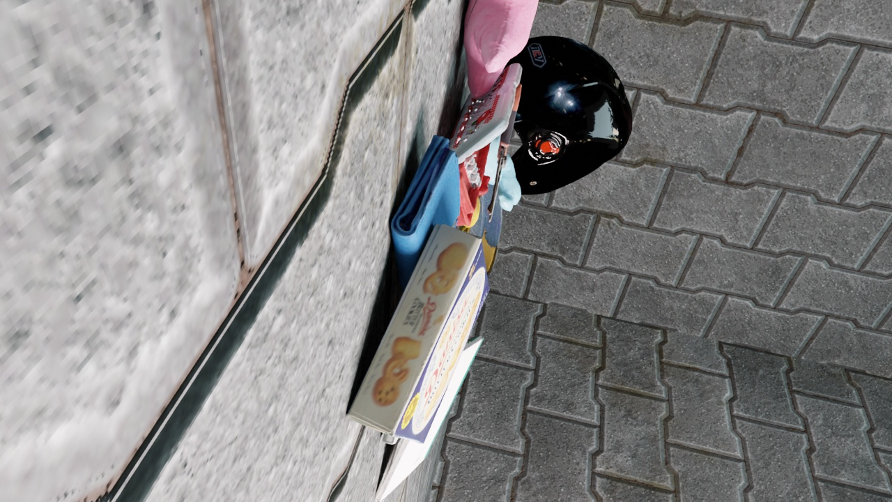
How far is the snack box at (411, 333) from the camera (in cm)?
60.4
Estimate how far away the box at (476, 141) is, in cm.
74.6
